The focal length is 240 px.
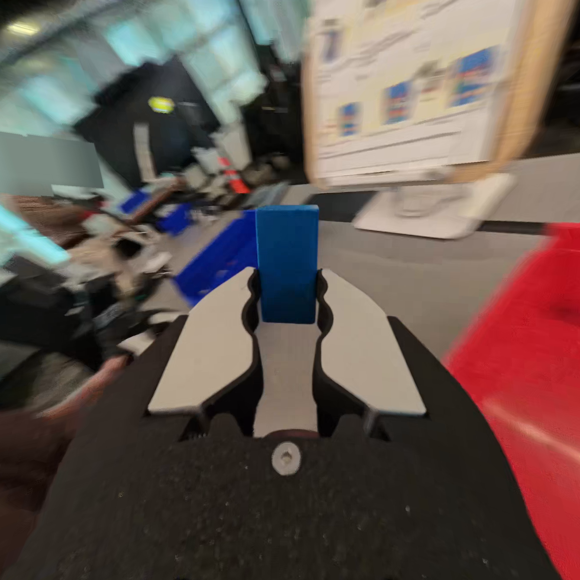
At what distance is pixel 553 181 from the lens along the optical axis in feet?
1.174

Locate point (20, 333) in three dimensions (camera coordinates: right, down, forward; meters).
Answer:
(-1.156, 0.187, 1.043)

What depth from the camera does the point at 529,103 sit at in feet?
0.756

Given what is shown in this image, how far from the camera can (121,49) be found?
3.677 m

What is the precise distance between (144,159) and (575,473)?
2718 mm

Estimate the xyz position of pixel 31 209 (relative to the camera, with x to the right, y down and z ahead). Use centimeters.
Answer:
(-188.6, -58.5, 177.6)

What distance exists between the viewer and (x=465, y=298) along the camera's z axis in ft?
1.031

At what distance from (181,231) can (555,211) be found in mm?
1663

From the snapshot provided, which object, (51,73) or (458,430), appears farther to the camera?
(51,73)

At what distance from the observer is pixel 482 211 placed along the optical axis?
0.385 m

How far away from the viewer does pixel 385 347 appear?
8.0cm

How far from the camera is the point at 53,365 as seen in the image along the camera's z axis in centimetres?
327.2

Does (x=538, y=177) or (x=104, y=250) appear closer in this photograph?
(x=538, y=177)

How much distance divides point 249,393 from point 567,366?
0.310m

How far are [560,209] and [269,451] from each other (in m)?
0.478

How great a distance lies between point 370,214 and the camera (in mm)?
541

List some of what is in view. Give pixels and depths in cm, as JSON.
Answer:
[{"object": "grey table", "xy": [392, 282], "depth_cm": 39.2}, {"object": "blue rectangular block", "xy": [287, 260], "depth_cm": 12.2}, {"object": "blue bin", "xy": [219, 254], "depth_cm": 69.1}]

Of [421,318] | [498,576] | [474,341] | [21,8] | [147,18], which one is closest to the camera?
[498,576]
